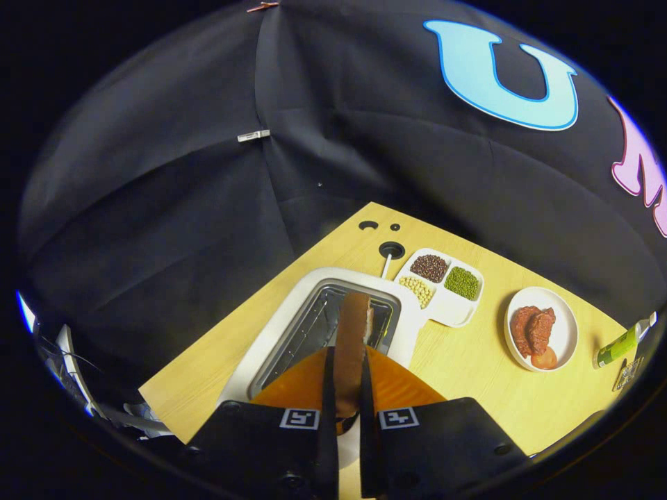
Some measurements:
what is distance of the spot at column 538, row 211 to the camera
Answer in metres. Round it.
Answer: approx. 0.34 m
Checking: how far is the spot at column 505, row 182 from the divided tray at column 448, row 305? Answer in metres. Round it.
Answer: approx. 0.33 m
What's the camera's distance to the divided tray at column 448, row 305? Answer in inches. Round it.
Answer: approx. 13 in
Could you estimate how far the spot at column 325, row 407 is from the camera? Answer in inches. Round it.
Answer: approx. 3 in
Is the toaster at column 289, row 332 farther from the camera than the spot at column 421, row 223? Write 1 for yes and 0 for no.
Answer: 0
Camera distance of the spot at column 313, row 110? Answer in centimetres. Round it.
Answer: approx. 55 cm
